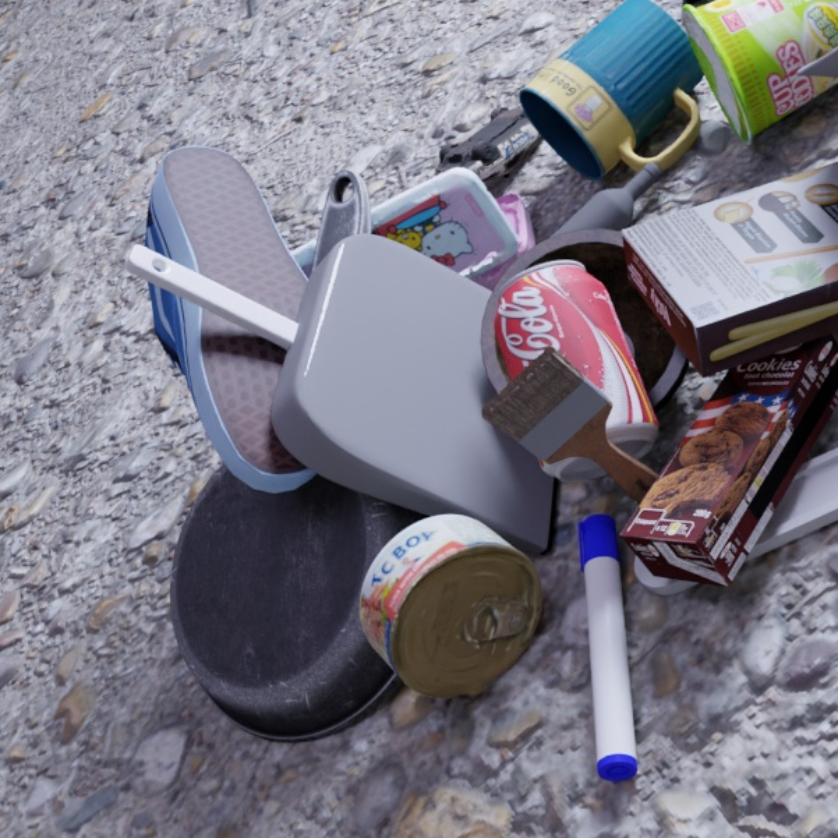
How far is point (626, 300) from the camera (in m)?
0.71
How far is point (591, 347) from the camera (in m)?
0.64
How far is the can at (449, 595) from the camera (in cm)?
65.1
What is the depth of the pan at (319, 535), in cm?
75.9
